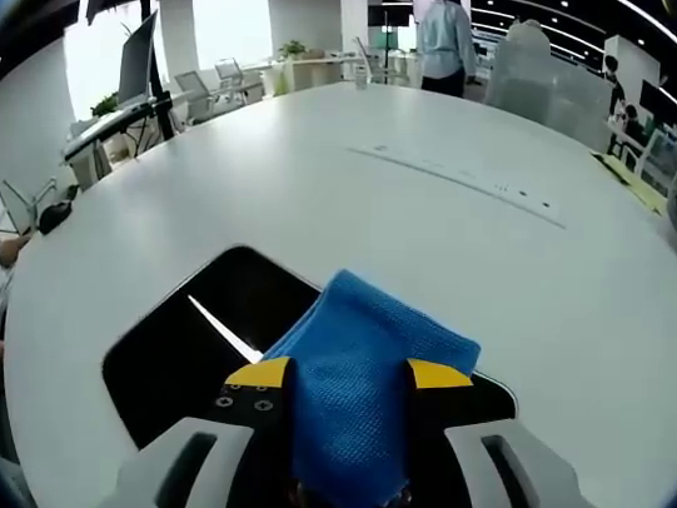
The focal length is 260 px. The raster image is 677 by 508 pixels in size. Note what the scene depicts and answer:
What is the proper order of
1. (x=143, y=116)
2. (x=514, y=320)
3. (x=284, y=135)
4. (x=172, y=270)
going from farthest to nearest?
(x=143, y=116) > (x=284, y=135) > (x=172, y=270) > (x=514, y=320)

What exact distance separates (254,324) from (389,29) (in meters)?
3.950

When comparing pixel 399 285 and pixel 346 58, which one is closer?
pixel 399 285

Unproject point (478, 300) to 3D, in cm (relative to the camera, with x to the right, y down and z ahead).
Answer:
(9.6, 3.3, 16.2)

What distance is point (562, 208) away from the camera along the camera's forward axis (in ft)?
0.784

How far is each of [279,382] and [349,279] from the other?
7.0 cm

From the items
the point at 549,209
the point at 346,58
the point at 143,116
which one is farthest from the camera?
the point at 346,58

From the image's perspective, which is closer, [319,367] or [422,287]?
[319,367]

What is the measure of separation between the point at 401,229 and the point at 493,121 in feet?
1.689

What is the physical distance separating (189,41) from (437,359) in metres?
5.145

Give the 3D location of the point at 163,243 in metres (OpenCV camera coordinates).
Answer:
(-0.173, -0.009, 0.220)

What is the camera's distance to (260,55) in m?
3.782

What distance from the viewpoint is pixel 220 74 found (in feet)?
9.270

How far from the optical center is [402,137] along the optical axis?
1.256 feet

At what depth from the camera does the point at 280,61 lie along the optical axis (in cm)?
321.4

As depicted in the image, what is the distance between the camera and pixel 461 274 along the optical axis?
180mm

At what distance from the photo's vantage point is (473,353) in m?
0.113

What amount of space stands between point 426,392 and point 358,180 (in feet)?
0.781

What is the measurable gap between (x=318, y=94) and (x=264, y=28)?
16.074 feet

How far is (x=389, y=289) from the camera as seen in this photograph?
17.4 centimetres

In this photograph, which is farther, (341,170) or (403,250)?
(341,170)

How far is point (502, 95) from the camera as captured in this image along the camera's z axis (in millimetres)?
650

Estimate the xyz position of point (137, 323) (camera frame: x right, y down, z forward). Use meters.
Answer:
(-0.149, 0.053, 0.149)
